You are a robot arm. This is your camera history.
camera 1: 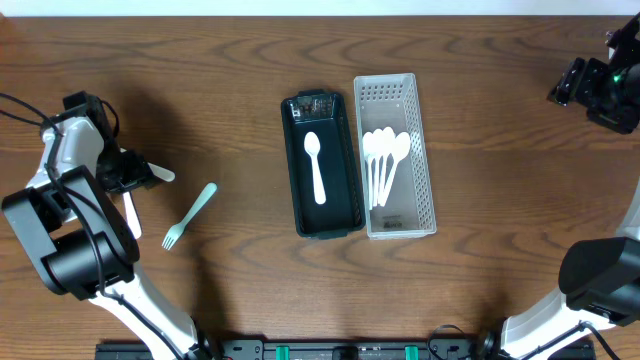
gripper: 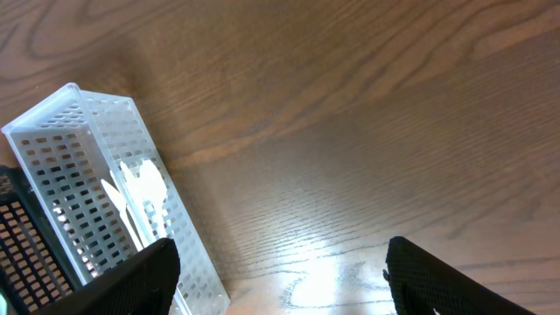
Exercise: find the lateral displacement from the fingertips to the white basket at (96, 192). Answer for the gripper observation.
Left by 25.5 cm
